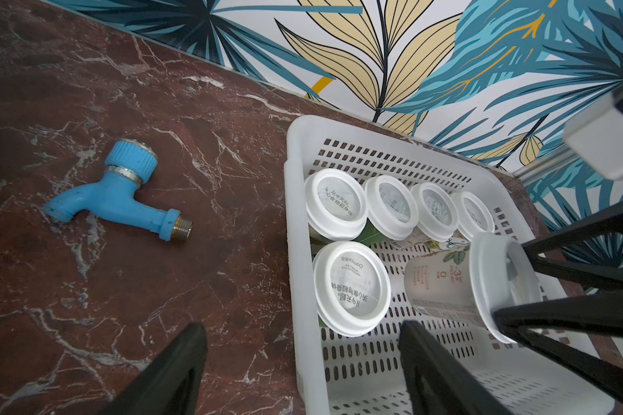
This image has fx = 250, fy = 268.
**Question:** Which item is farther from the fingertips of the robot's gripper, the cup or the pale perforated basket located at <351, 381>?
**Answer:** The pale perforated basket

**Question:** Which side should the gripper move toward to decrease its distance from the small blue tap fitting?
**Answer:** Left

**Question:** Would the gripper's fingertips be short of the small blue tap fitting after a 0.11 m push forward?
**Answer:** Yes

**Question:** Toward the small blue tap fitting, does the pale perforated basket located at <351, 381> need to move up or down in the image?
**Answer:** Up

